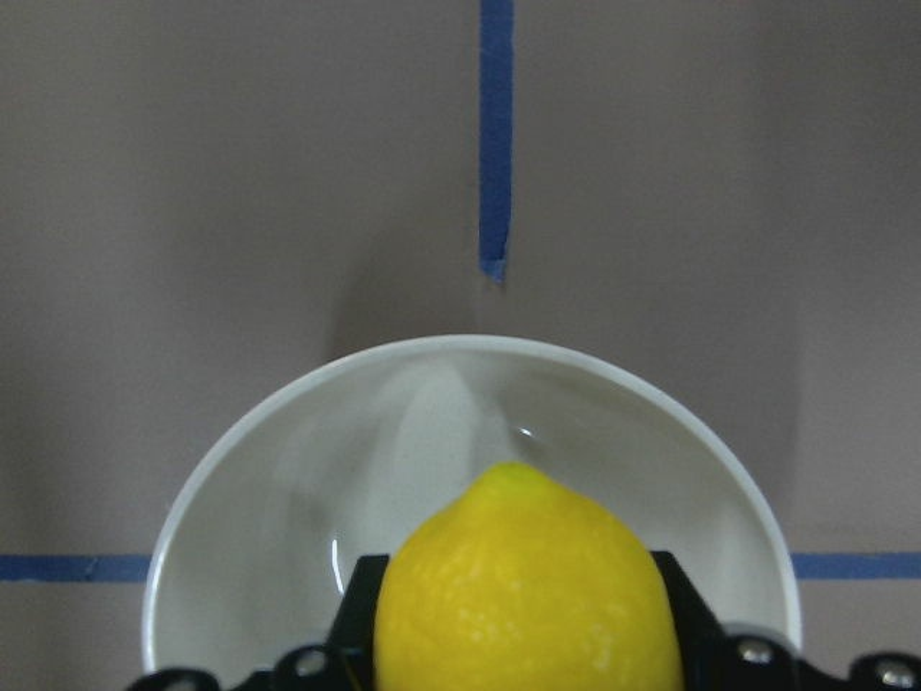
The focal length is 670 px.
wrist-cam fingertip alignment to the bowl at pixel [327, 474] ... Left by 2.1in, up by 0.5in.
